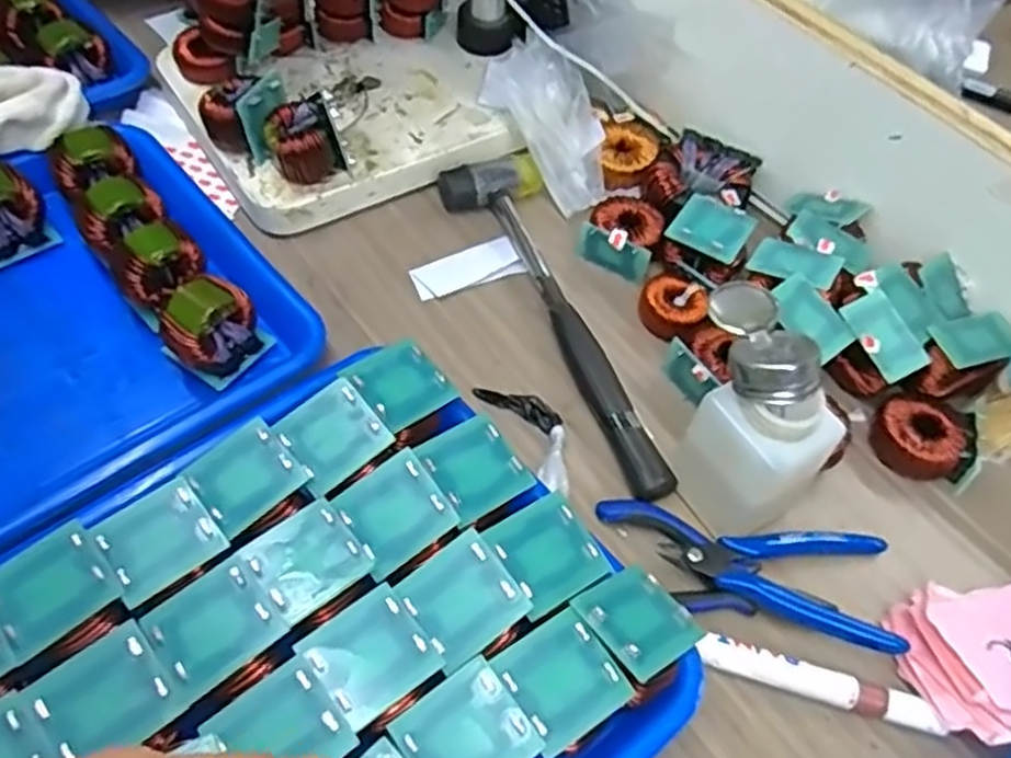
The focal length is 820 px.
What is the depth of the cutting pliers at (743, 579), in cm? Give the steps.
Edges: (596, 505), (908, 650)
Actual size across the line of sight ~ 17.2 cm
Apparent size = sqrt((908 - 596)**2 + (650 - 505)**2) = 344 px
Distance = focal length * actual size / apparent size = 820 * 17.2 / 344 = 41.0 cm
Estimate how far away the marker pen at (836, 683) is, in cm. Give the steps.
Edges: (695, 645), (943, 724)
Actual size across the line of sight ~ 12.2 cm
Apparent size = sqrt((943 - 695)**2 + (724 - 645)**2) = 260 px
Distance = focal length * actual size / apparent size = 820 * 12.2 / 260 = 38.5 cm
